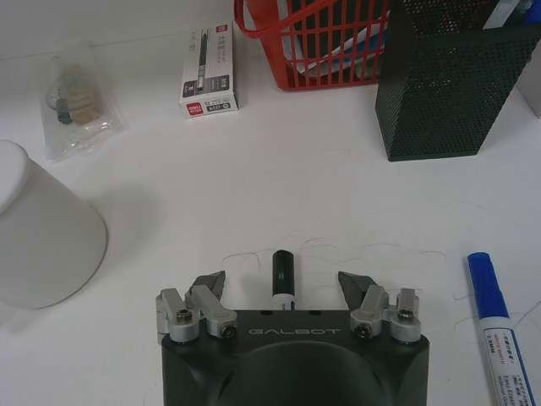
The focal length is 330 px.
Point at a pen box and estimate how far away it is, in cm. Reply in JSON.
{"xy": [210, 71], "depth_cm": 35.7}
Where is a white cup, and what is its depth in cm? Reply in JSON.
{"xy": [38, 229], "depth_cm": 21.1}
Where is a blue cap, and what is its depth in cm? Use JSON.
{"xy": [492, 311], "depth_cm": 19.3}
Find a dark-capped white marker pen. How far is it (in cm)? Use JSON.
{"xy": [283, 272], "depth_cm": 22.3}
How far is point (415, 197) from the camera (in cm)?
26.0
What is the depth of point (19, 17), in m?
0.45
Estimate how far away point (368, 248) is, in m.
0.24
